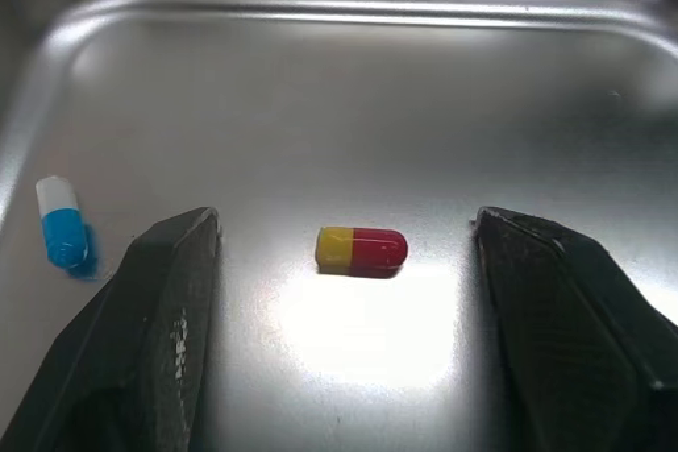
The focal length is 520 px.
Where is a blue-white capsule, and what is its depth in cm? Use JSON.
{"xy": [63, 232], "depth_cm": 9.8}
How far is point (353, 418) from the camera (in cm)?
8.7
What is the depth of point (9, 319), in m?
0.10
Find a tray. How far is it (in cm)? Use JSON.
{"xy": [298, 52], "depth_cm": 12.8}
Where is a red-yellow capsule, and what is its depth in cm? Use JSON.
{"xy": [350, 252], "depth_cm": 9.6}
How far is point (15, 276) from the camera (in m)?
0.10
